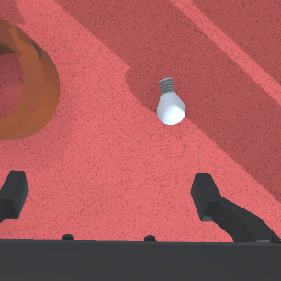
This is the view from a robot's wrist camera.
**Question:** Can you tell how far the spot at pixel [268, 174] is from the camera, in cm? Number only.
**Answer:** 26.4

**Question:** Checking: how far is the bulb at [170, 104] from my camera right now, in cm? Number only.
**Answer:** 23.3

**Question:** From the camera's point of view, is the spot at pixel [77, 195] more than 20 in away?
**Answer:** No.

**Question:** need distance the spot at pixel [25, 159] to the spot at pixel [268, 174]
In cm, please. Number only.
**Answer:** 25.6

